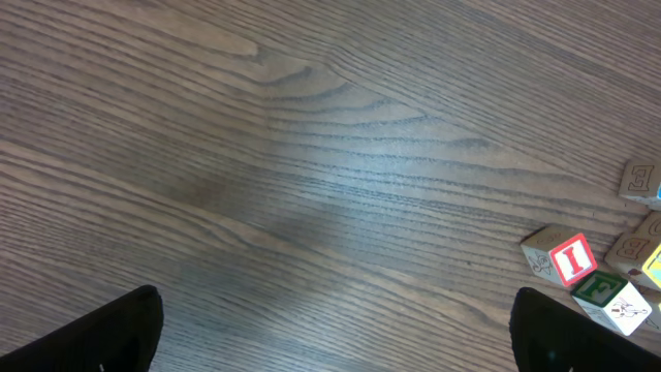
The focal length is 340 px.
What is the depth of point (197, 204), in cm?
23.5
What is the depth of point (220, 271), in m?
0.24
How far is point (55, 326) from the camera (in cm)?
22.5
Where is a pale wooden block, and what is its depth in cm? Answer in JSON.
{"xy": [556, 248], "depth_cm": 23.5}
